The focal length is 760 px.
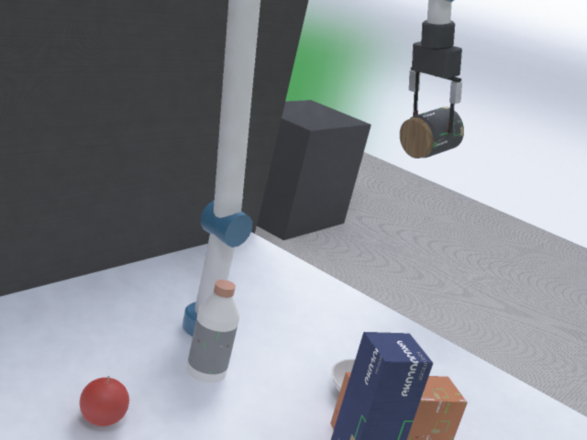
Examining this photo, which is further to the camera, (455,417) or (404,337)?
(455,417)

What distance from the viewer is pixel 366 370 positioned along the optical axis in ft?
3.06

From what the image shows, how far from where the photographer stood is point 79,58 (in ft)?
3.75

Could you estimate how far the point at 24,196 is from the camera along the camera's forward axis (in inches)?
46.00

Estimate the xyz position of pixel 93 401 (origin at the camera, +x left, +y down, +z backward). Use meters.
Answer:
(0.251, 0.227, -0.955)

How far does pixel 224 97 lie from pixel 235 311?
30.6cm

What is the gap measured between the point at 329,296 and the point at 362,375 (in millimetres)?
540

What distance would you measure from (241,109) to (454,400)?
19.90 inches

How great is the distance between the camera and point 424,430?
42.10 inches

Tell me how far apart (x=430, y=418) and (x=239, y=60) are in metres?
0.56

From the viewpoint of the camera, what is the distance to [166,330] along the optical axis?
4.040 ft

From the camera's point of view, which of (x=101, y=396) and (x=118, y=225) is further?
(x=118, y=225)

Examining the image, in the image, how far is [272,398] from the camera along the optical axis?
1127 mm

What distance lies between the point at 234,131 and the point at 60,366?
1.358 feet

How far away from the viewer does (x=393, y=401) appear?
924mm

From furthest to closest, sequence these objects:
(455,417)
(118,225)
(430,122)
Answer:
1. (430,122)
2. (118,225)
3. (455,417)

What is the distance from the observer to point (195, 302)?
126.4cm

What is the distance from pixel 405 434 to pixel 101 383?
39.0cm

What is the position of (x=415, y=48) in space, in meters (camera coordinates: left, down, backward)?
(-0.230, -0.323, -1.436)

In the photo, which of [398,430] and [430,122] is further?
[430,122]

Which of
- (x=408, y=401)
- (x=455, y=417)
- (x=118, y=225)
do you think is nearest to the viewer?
(x=408, y=401)

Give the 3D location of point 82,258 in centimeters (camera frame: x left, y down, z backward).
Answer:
(36.4, 6.6, -131.5)

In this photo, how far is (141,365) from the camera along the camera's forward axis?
44.39 inches
